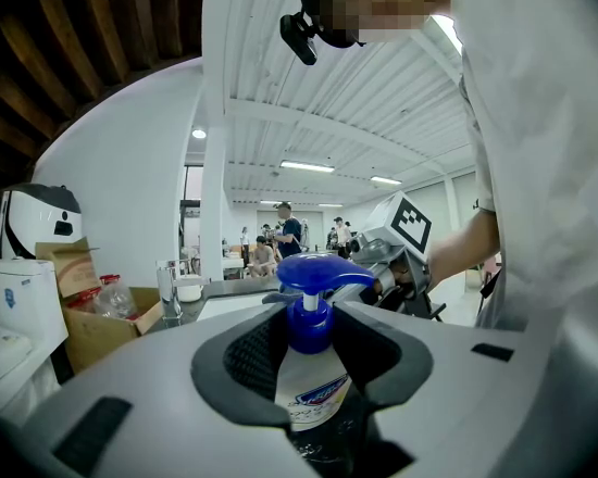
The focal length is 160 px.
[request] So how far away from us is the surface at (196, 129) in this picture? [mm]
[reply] The estimated depth of the surface at (196, 129) from the camera is 2370 mm.
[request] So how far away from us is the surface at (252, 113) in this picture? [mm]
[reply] The estimated depth of the surface at (252, 113) from the camera is 1689 mm.
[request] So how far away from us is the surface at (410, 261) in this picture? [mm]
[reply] The estimated depth of the surface at (410, 261) from the camera is 158 mm.
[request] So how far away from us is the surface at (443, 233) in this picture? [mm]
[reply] The estimated depth of the surface at (443, 233) from the camera is 3608 mm.
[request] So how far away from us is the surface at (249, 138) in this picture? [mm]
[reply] The estimated depth of the surface at (249, 138) from the camera is 2439 mm.
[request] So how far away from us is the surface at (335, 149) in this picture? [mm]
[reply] The estimated depth of the surface at (335, 149) from the camera is 2860 mm.
